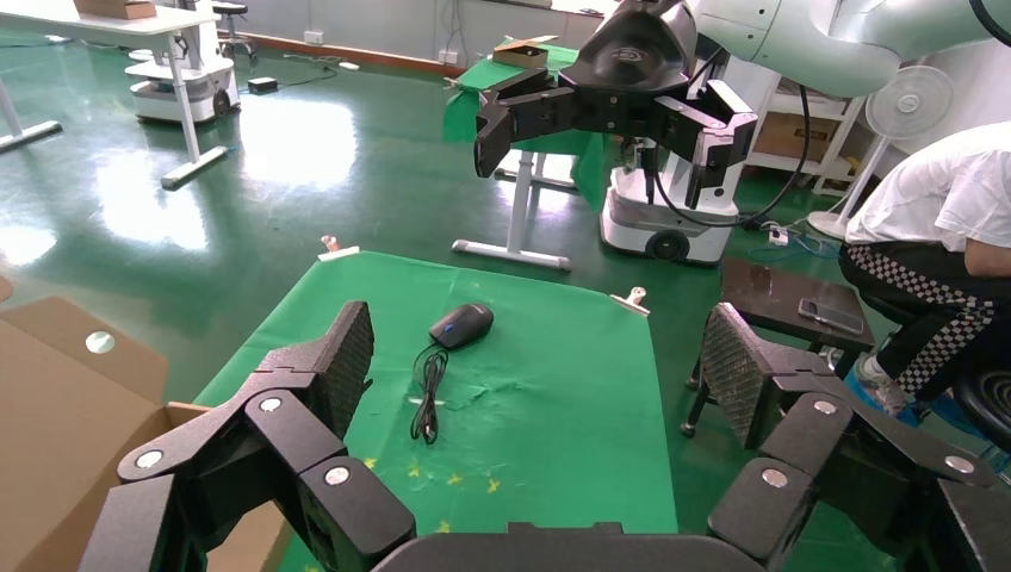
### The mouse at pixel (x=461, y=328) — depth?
77cm

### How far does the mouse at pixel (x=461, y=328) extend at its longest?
10cm

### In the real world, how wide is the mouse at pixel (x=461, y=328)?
6cm

